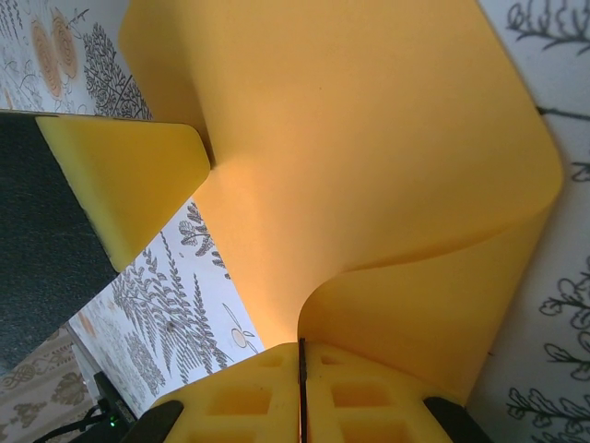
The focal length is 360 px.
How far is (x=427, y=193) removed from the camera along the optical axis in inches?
2.38

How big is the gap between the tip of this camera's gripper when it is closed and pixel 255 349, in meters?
0.036

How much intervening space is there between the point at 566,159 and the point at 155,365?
9.97 inches

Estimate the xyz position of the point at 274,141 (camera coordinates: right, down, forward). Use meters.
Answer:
(-0.005, -0.018, 0.083)

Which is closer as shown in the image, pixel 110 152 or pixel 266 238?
pixel 110 152

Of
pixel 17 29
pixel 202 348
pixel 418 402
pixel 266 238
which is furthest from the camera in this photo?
pixel 17 29

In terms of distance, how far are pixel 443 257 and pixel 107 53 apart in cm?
14.2

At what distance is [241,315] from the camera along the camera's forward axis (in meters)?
0.124

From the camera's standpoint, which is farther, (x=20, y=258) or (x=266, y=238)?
(x=266, y=238)

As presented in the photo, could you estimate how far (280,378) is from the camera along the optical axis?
7.0cm

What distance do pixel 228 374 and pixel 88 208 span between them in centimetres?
4.4

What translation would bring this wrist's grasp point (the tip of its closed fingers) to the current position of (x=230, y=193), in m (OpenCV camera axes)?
(-0.020, -0.044, 0.011)

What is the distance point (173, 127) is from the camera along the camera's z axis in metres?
0.091

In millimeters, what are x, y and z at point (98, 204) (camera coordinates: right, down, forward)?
(-41, -3, 73)

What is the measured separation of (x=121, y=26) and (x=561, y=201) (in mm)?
136

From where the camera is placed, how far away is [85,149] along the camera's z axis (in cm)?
7.0

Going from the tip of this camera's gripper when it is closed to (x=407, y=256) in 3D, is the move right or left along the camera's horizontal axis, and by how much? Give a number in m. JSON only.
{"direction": "right", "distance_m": 0.019}

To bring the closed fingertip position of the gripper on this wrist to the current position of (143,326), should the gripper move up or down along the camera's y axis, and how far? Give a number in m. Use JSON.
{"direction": "down", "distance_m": 0.031}

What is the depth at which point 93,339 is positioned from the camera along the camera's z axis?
0.409 m

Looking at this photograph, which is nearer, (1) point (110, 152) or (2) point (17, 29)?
(1) point (110, 152)

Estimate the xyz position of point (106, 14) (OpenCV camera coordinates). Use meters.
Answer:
(-0.068, -0.074, 0.127)

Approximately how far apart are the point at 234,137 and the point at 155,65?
4.3cm

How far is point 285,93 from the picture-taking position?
76 millimetres

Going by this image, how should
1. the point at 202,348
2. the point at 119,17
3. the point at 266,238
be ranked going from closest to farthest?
the point at 266,238, the point at 119,17, the point at 202,348

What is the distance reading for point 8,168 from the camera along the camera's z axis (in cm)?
6.6

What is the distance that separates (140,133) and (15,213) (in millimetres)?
29

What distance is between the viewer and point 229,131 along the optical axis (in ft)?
0.310
